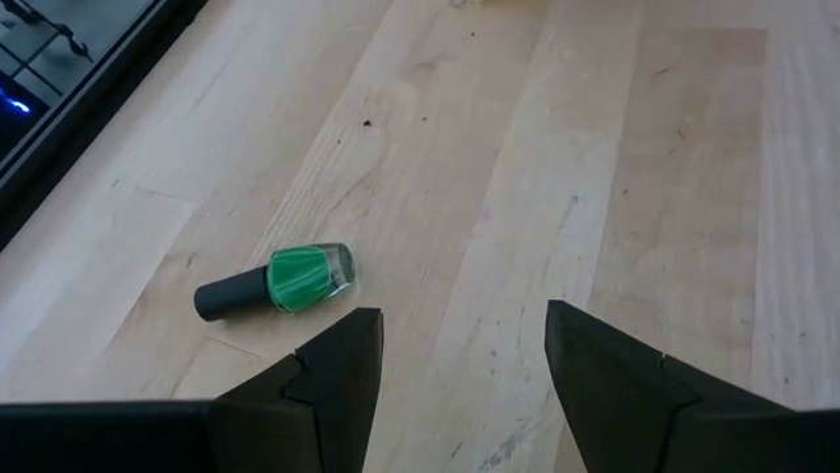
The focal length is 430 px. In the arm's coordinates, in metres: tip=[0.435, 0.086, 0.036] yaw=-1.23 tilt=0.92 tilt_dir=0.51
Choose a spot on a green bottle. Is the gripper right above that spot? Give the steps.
Green bottle: at (295, 279)
Going straight down, the gripper lands at: (480, 359)
Error right in the picture ≈ -0.066 m
Error up in the picture ≈ 0.030 m
Picture right, in the arm's axes = (cos(yaw), sin(yaw)) = (cos(-1.23), sin(-1.23)) = (0.334, -0.942)
Picture up, in the arm's axes = (-sin(yaw), cos(yaw)) = (0.942, 0.334)
Move = error right × picture right + error up × picture up = -0.066 × (0.334, -0.942) + 0.030 × (0.942, 0.334) = (0.006, 0.072) m
New position = tip + move = (0.435, 0.086) + (0.006, 0.072) = (0.441, 0.158) m
Distance to move = √(0.006² + 0.072²) = 0.072 m
Lined up (within 0.02 m)? 0.072 ≥ 0.02, so no
